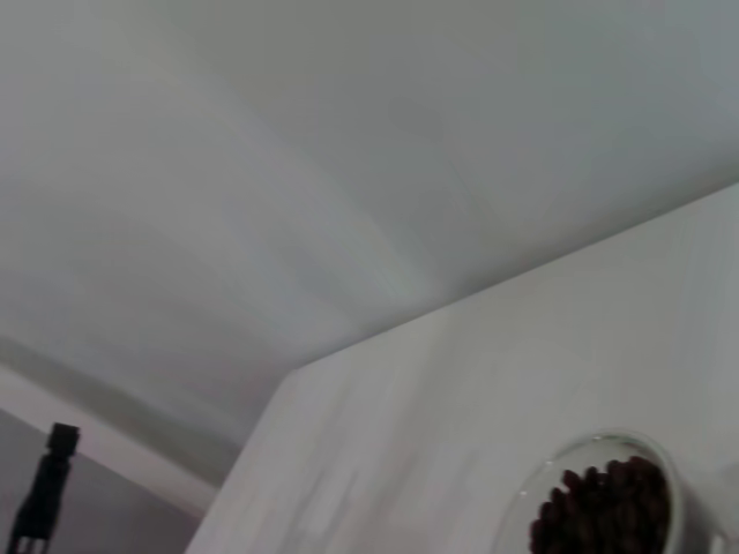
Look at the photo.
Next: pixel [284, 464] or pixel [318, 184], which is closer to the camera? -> Pixel [318, 184].
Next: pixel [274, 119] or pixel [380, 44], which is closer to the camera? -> Pixel [380, 44].
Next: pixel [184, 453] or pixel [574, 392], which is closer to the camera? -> Pixel [574, 392].
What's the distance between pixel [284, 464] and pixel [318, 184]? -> About 12.3 inches.
